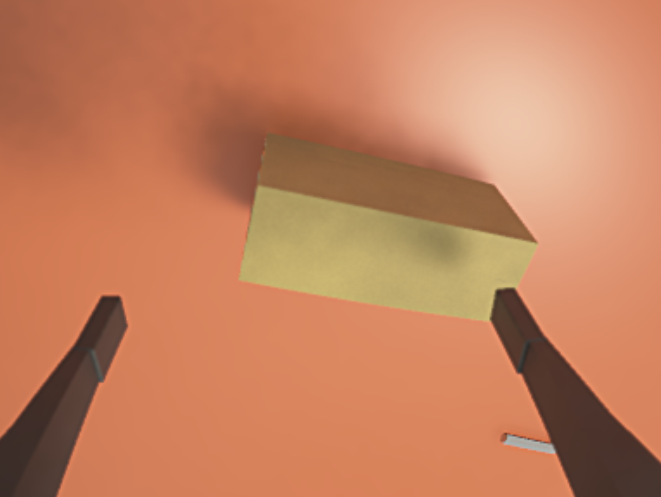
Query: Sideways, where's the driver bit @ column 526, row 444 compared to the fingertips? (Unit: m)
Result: Approximately 0.120 m right.
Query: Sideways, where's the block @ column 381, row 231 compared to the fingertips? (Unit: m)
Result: Approximately 0.021 m right.
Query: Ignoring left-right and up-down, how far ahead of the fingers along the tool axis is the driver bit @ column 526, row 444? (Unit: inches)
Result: Approx. 2.6 in.
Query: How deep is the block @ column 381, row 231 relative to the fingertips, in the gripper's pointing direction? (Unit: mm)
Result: It's 18 mm.
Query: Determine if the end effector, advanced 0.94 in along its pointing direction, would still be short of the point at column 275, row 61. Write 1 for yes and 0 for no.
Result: 1
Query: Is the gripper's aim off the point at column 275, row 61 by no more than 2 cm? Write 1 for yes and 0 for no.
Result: 0
